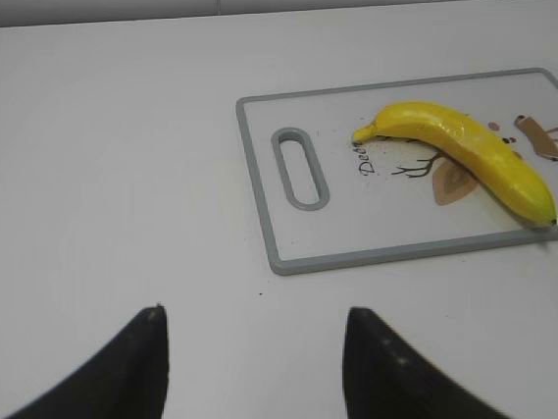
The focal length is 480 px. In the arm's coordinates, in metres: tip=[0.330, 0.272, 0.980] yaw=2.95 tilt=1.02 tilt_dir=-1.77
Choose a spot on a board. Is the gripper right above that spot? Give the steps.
Board: pixel (254, 172)
Going straight down, the gripper lands: below the picture
Gap right in the picture ≈ 0.007 m
Gap up in the picture ≈ 0.267 m
Picture right, in the arm's axes = (cos(yaw), sin(yaw)) = (cos(2.95), sin(2.95)) = (-0.982, 0.190)
Picture up, in the arm's axes = (-sin(yaw), cos(yaw)) = (-0.190, -0.982)
Move = gap right × picture right + gap up × picture up = 0.007 × (-0.982, 0.190) + 0.267 × (-0.190, -0.982) = (-0.058, -0.261) m
Target = tip + move = (0.330, 0.272) + (-0.058, -0.261) = (0.272, 0.011) m
Length of the move = √((-0.058)² + (-0.261)²) = 0.267 m
Lined up (within 0.02 m)? 0.267 ≥ 0.02, so no
